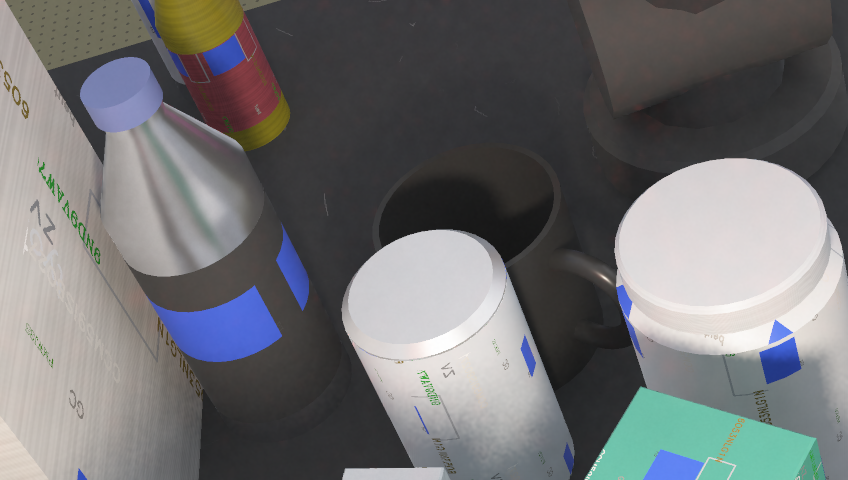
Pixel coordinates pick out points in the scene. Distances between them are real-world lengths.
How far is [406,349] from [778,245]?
141 millimetres

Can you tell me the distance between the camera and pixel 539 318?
2.355ft

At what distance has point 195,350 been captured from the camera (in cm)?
73.6

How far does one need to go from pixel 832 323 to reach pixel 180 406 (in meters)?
0.316

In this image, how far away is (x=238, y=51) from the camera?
89.0 centimetres

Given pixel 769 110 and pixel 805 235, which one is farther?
pixel 769 110

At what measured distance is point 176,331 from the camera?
732mm

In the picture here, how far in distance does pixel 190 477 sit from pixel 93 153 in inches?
6.01

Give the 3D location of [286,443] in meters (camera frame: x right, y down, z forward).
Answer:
(-0.063, 0.094, 0.774)

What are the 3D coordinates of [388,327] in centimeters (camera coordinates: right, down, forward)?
(-1.3, 3.3, 63.3)

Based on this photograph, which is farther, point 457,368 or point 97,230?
point 97,230

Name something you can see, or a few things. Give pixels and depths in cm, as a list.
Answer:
- can (456, 360): 62.7 cm
- bottle (214, 260): 69.5 cm

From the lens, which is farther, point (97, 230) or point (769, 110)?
point (769, 110)

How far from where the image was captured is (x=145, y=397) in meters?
0.733

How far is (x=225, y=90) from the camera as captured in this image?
900 mm

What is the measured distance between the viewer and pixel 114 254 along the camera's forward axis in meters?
0.740

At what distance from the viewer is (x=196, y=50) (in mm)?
880

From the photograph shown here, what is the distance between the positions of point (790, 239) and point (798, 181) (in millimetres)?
28
